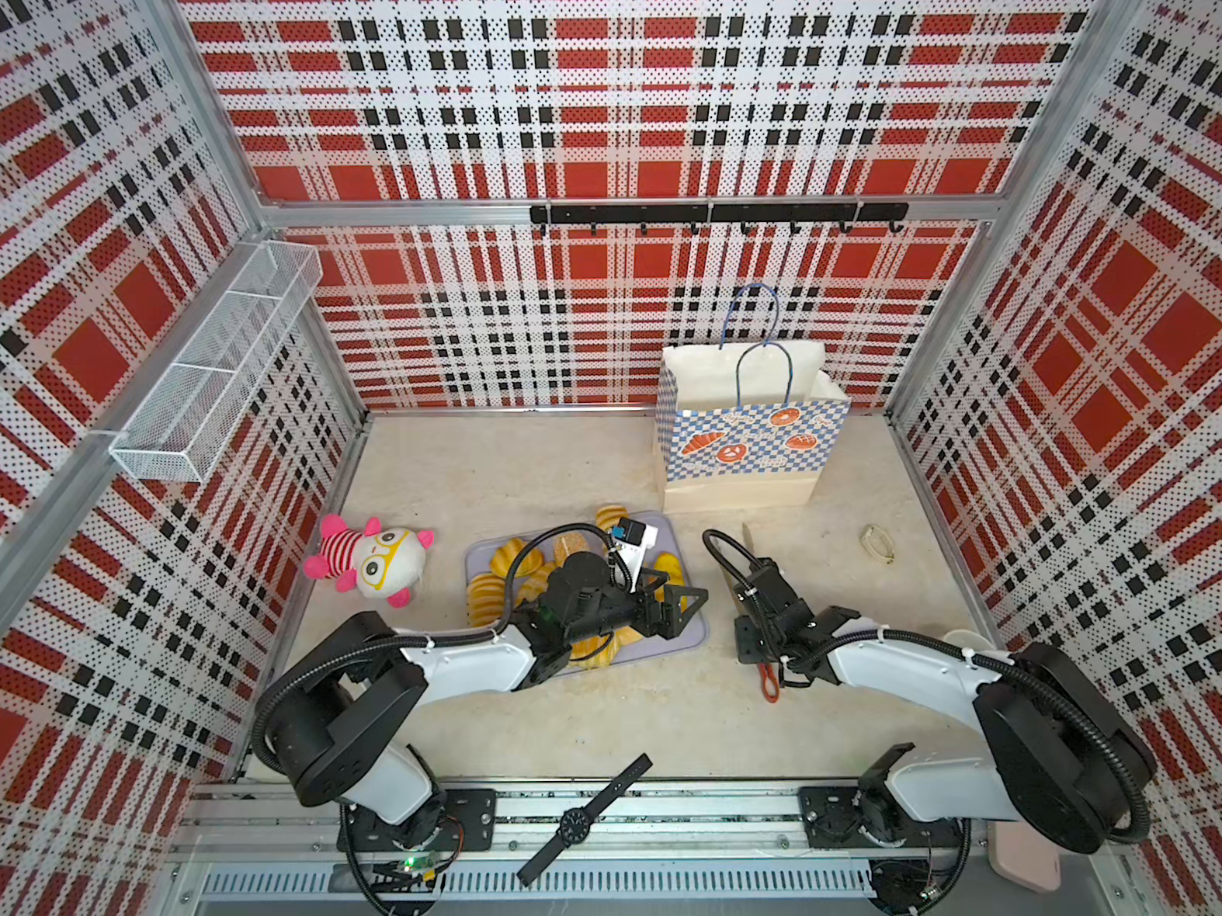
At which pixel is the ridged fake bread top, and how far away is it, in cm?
(609, 516), 100.8 cm
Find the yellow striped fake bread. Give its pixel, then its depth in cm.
(668, 562), 95.1 cm
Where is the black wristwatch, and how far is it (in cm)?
(576, 824), 74.2 cm
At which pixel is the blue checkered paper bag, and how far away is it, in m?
(747, 418), 0.888 m
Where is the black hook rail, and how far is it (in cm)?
(642, 215), 89.9 cm
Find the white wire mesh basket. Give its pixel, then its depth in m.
(178, 431), 0.692 m
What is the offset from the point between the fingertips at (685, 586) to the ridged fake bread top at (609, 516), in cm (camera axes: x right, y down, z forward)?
-10.6, -8.1, 20.1
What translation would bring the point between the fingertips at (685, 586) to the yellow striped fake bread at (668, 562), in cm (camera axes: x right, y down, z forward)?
-0.8, -1.0, 14.4
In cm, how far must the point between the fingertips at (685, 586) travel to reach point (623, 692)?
19.7
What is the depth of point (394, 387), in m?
1.233
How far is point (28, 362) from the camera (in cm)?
56.3
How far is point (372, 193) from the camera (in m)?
0.900
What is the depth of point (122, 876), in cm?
66.0
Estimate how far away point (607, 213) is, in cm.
90.2
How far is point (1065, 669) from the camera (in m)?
0.459
